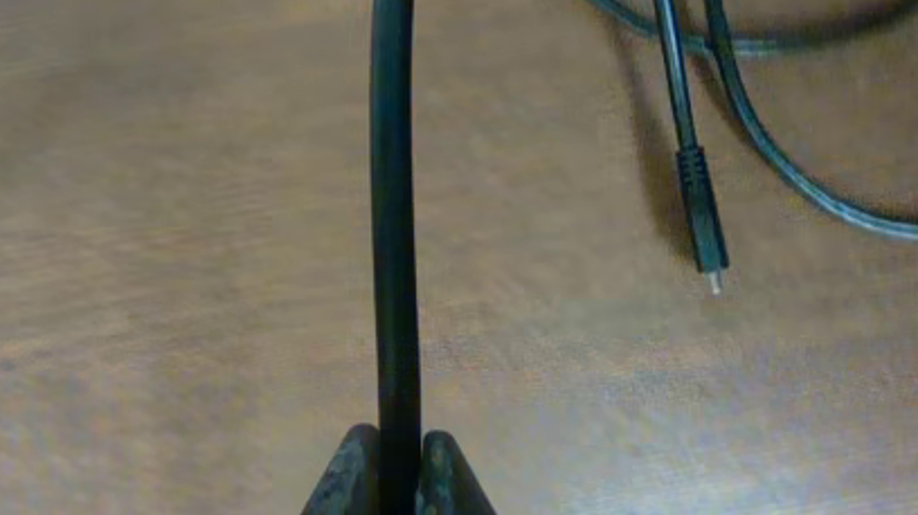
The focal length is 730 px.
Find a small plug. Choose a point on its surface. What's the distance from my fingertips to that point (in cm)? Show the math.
Where the fingertips would meet: pixel (408, 465), depth ≈ 9.5 cm
Small plug: pixel (698, 196), depth ≈ 23.4 cm
Forward = object depth − fingertip depth = 23.4 − 9.5 = 13.9 cm
Right of the fingertips ≈ 9.3 cm
Down from the fingertips ≈ -3.5 cm
Total distance = √(forward² + right² + down²) = √(13.9² + 9.3² + (-3.5)²) = 17.1 cm
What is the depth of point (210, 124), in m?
0.253
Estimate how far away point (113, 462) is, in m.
0.241
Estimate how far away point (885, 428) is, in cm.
23.4
